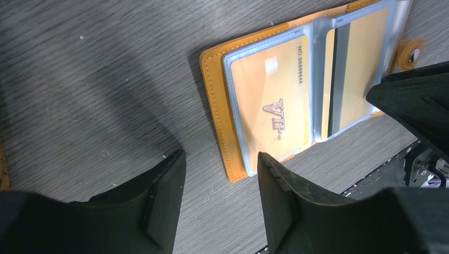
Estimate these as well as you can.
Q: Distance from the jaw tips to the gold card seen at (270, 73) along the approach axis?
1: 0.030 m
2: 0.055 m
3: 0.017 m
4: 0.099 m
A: 1
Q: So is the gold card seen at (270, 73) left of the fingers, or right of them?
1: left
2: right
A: 2
